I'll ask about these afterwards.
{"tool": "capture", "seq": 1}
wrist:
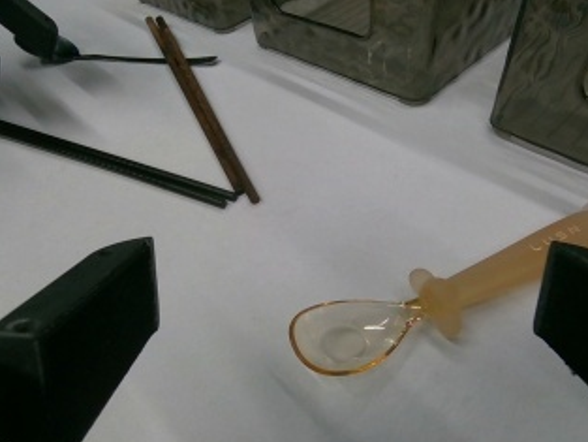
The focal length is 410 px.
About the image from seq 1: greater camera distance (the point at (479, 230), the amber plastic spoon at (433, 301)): The point at (479, 230)
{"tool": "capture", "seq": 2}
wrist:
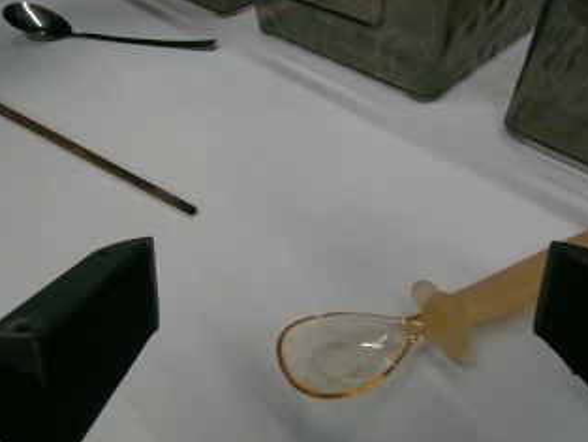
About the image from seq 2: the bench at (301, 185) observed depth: 0.186 m
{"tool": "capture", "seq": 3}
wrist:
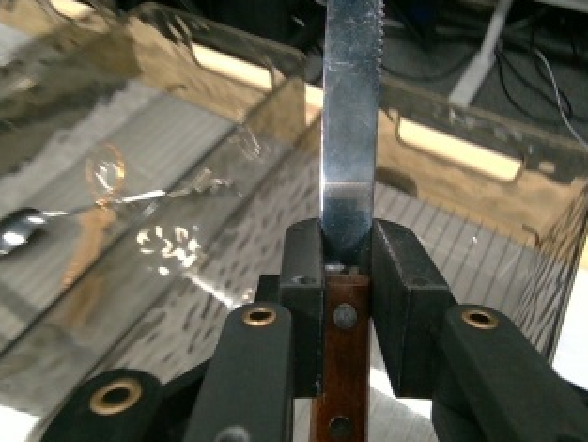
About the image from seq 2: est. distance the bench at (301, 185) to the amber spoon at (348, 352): 0.081 m
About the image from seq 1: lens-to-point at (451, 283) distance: 0.147 m
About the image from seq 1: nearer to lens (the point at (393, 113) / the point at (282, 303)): The point at (282, 303)
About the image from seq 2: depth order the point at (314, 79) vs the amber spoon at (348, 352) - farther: The point at (314, 79)
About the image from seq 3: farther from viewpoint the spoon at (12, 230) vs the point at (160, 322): The spoon at (12, 230)
